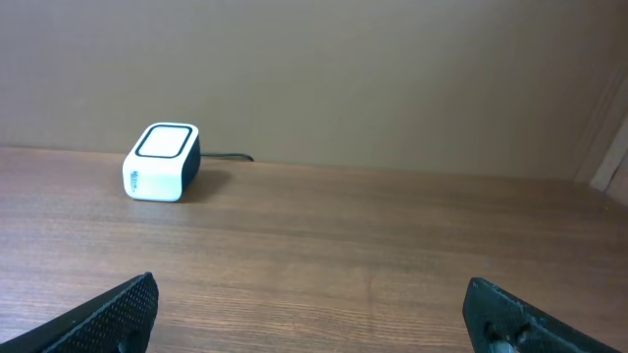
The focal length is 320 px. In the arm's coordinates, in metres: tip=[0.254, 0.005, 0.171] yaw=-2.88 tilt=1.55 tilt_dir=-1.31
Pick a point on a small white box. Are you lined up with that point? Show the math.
Small white box: at (162, 162)
Going straight down, the gripper lands: below the image
Gap right in the image ≈ -0.216 m
Gap up in the image ≈ 0.360 m
Image right, in the arm's axes = (cos(yaw), sin(yaw)) = (cos(-2.88), sin(-2.88)) = (-0.966, -0.259)
Image up, in the arm's axes = (-sin(yaw), cos(yaw)) = (0.259, -0.966)
Move = gap right · image right + gap up · image up = -0.216 · (-0.966, -0.259) + 0.360 · (0.259, -0.966) = (0.302, -0.292) m
New position = tip + move = (0.254, 0.005) + (0.302, -0.292) = (0.556, -0.287) m
Length of the move = √(0.302² + (-0.292)²) = 0.420 m
Lined up (within 0.02 m)? 0.420 ≥ 0.02, so no
